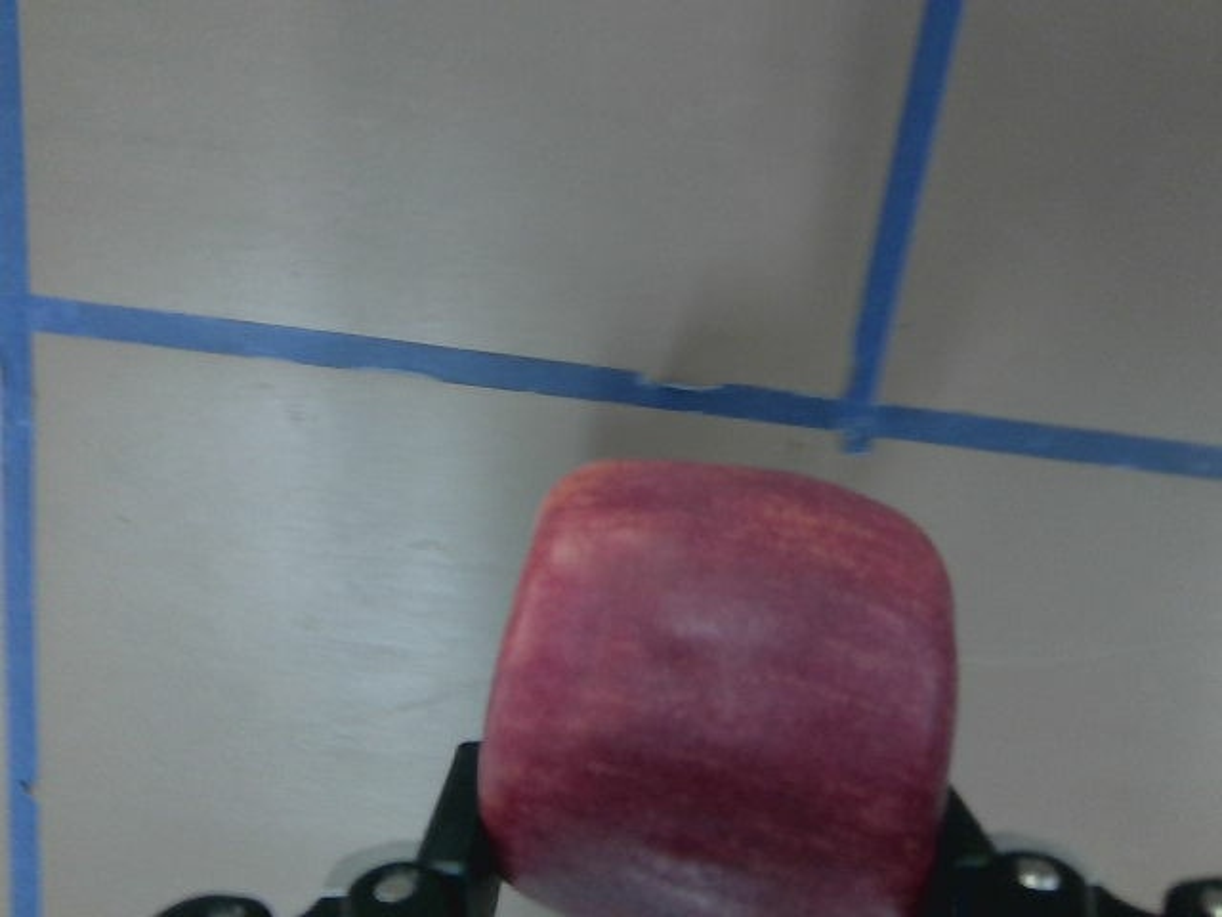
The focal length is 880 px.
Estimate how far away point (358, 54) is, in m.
0.231
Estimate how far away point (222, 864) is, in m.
0.299
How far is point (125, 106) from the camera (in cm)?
23.4
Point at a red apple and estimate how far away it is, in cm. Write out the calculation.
Position in the image: (722, 705)
Opposite edges: (493, 689), (953, 689)
Apparent size = 953 - 493 = 460 px
True size ~ 6.6 cm
Depth = focal length * true size / apparent size = 880 * 6.6 / 460 = 12.6 cm
